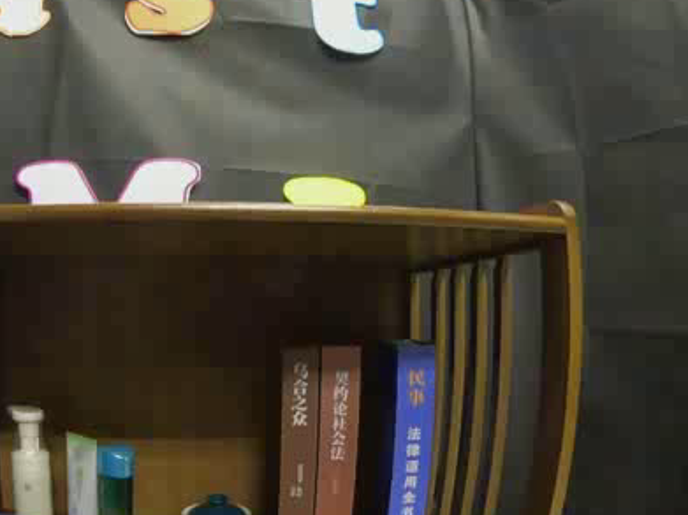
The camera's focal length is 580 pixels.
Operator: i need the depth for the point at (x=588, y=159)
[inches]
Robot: 43.6 inches or so.
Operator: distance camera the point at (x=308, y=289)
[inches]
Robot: The point at (x=308, y=289) sits about 27.9 inches away.
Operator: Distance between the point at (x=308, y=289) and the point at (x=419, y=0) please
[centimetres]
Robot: Roughly 120.9 centimetres.
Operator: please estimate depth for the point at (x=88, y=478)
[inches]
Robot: About 20.4 inches from the camera.
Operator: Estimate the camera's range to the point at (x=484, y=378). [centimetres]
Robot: 53.6 centimetres from the camera.
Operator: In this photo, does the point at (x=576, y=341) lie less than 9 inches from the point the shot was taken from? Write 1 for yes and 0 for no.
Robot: 0
